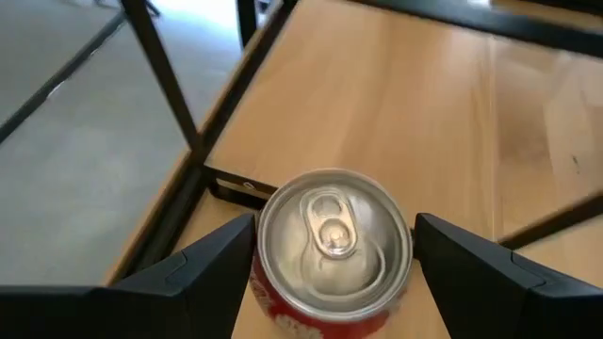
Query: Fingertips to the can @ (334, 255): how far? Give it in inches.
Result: 0.5
